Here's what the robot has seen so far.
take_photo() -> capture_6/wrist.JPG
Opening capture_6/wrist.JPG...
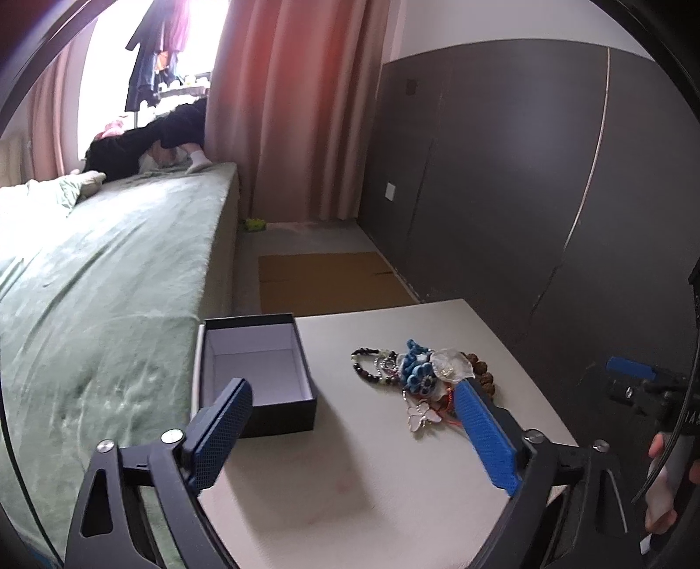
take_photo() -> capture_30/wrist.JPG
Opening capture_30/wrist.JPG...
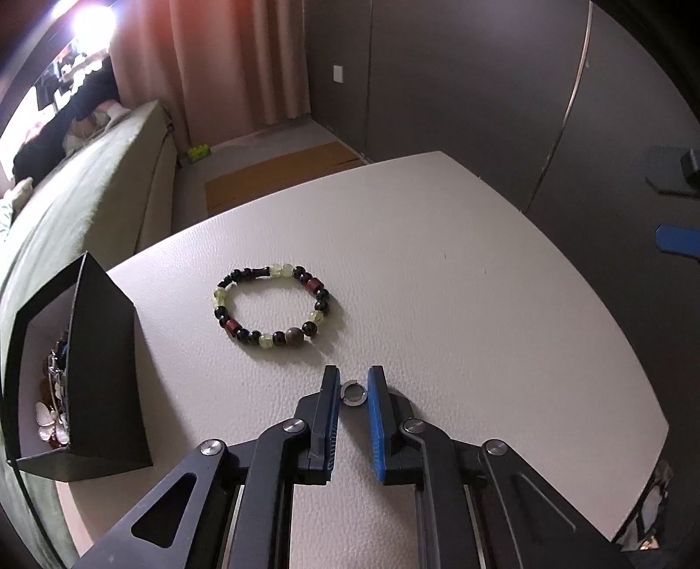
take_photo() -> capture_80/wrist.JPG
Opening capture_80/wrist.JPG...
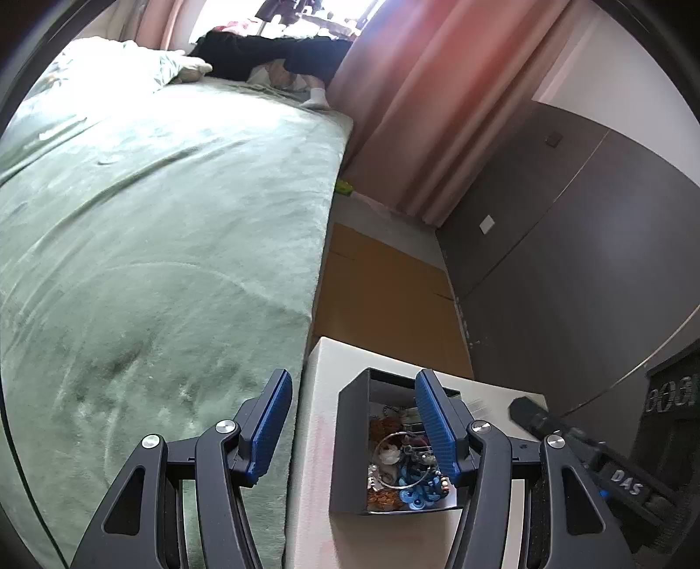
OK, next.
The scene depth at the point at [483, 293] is 1.16 metres.
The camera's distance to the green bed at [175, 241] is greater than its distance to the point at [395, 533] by 0.09 metres.
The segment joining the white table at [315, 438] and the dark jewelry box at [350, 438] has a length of 0.04 metres.
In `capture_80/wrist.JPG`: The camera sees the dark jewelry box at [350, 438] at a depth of 0.19 metres.
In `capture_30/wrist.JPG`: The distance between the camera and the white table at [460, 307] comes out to 0.15 metres.
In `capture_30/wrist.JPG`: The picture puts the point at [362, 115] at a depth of 0.92 metres.
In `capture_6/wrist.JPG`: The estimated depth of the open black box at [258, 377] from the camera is 0.28 metres.
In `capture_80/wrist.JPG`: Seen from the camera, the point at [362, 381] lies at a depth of 0.21 metres.
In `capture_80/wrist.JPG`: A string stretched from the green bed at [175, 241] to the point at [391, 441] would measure 0.32 metres.
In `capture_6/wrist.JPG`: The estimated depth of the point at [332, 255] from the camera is 1.47 metres.
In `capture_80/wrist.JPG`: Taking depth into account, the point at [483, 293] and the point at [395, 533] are 1.16 metres apart.
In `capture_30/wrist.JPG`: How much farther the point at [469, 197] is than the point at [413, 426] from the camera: 0.13 metres.
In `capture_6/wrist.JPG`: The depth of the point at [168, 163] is 1.19 metres.
